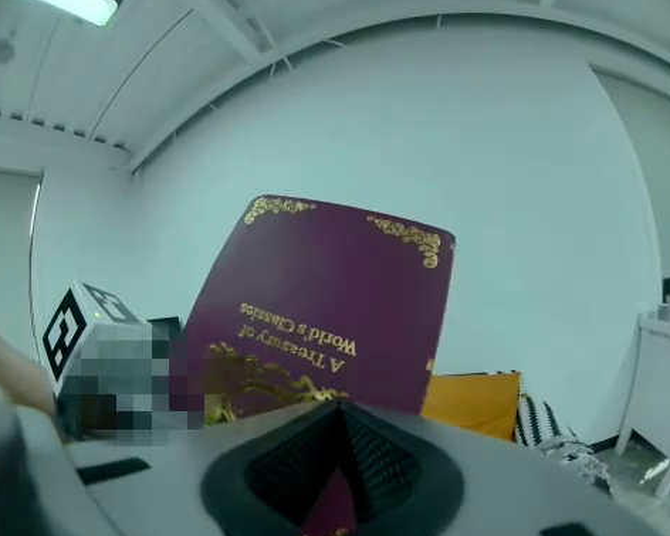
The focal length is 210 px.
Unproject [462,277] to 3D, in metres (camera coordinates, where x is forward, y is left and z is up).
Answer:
(0.840, -0.548, -0.029)

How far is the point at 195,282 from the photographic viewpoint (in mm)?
1407

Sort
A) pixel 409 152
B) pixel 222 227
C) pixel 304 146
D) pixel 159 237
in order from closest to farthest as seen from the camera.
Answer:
pixel 409 152
pixel 304 146
pixel 222 227
pixel 159 237

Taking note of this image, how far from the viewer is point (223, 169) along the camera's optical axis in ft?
4.653

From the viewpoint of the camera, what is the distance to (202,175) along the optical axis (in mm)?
1506

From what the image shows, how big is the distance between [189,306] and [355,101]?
175.1 cm

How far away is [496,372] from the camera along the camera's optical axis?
73.3 cm

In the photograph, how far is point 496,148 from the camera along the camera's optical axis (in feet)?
2.678

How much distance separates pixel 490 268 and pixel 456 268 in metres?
0.152

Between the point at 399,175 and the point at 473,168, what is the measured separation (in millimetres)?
348

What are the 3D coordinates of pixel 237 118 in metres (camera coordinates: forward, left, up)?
(1.443, 0.746, 1.172)

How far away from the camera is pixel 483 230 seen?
82.1 centimetres

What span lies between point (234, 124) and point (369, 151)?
3.754ft

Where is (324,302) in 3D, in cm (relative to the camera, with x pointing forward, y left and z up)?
(13.0, 0.7, -2.1)

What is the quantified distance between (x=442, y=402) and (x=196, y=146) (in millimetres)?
2431

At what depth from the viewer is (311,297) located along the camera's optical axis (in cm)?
13.2

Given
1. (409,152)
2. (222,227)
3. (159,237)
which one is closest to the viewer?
(409,152)

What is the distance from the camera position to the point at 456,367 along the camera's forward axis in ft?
2.628

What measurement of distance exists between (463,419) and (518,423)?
23.4 centimetres

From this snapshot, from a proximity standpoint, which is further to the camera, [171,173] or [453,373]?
[171,173]

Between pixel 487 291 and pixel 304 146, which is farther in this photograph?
pixel 304 146

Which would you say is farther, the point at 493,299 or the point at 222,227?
the point at 222,227

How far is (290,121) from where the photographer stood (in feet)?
4.101
